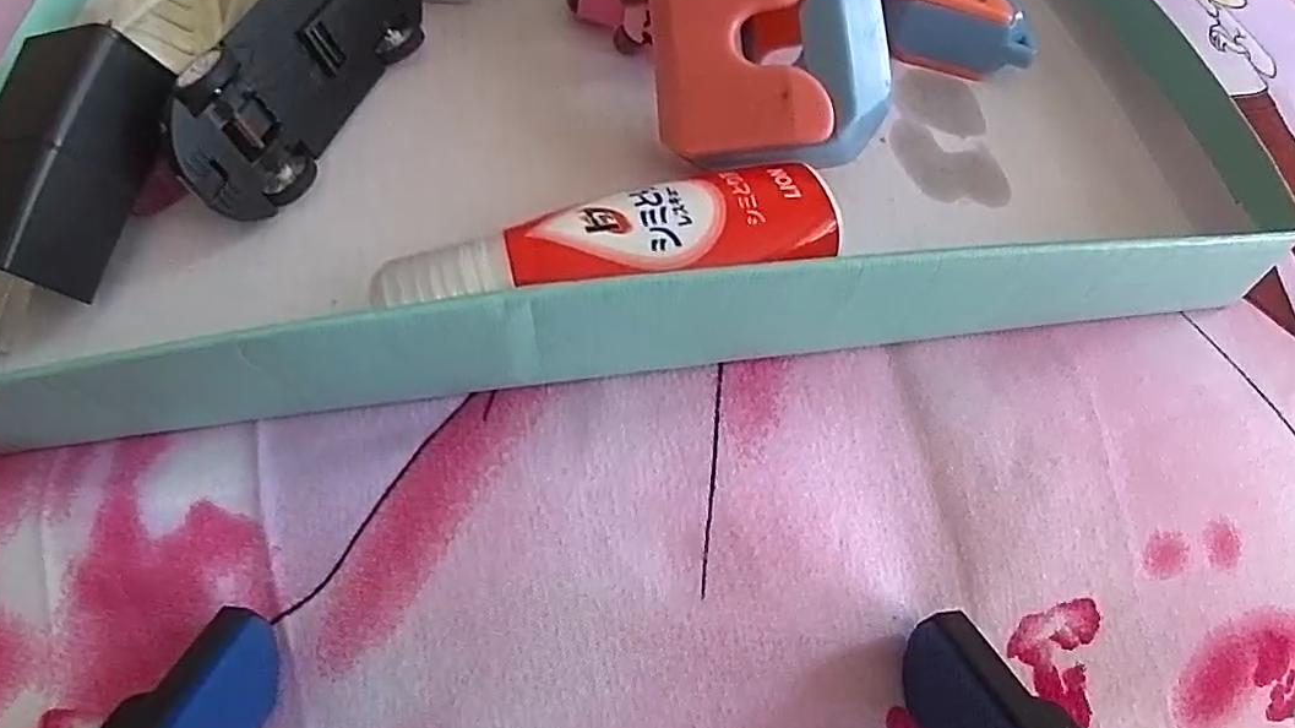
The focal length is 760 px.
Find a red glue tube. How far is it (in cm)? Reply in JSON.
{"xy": [751, 213], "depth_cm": 11.2}
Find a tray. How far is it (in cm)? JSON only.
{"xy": [1146, 196], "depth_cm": 13.9}
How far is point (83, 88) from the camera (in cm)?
11.0
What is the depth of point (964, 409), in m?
0.12
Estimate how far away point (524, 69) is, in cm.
15.5
